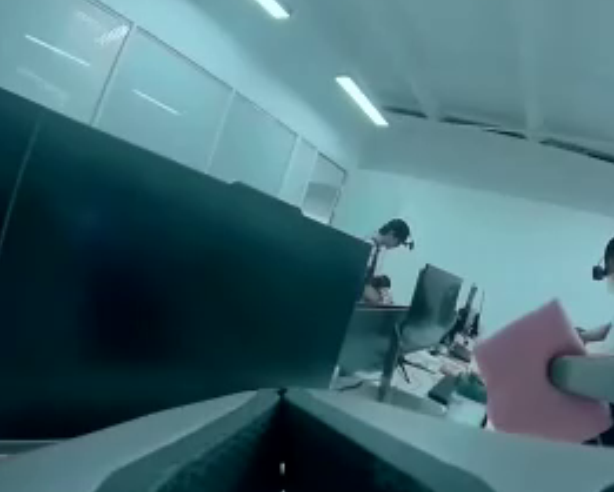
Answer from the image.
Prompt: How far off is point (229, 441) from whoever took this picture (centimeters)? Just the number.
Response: 8.1

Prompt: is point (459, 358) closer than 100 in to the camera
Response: yep

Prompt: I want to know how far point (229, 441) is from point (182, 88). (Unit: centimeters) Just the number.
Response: 334.4

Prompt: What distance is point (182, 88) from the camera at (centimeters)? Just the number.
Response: 288.3

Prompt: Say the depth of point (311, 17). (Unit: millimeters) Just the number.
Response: 3538

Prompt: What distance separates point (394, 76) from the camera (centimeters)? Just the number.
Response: 425.1

